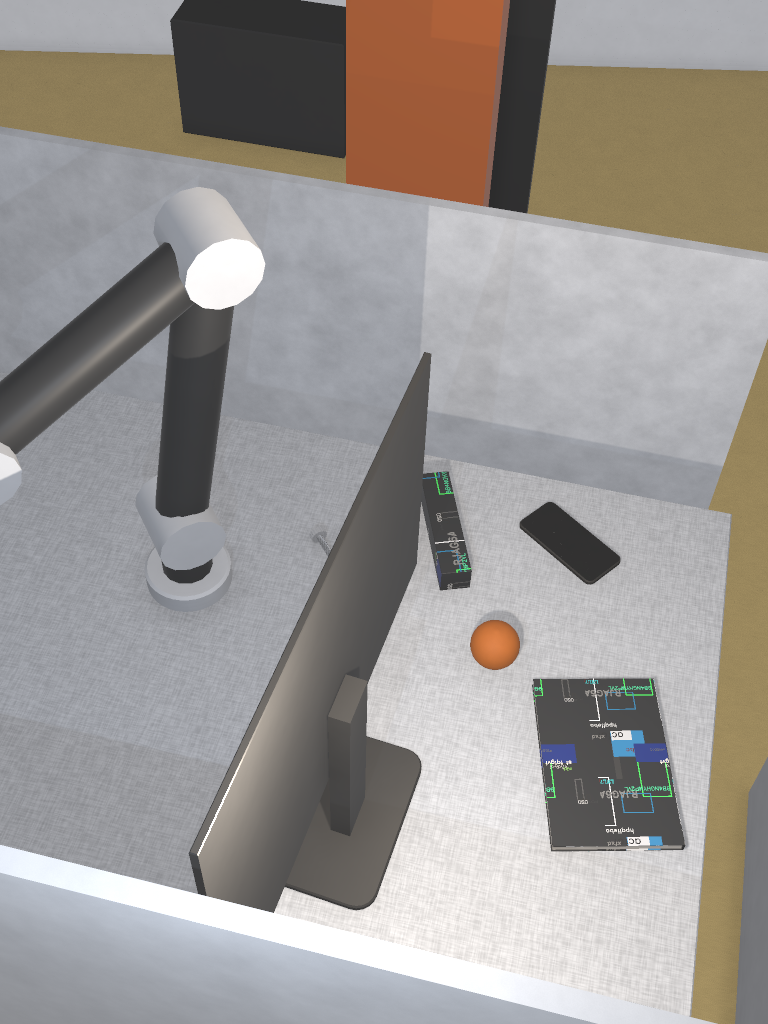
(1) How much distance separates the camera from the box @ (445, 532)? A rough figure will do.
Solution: Roughly 1.8 m.
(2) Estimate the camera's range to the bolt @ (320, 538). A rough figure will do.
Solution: Roughly 1.8 m.
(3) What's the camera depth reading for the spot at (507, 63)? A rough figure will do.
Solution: Roughly 2.7 m.
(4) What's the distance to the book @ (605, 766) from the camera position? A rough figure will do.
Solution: Roughly 1.6 m.
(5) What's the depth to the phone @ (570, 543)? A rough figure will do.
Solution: Roughly 1.8 m.
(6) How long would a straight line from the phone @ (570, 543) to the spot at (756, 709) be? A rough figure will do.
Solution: Roughly 1.0 m.
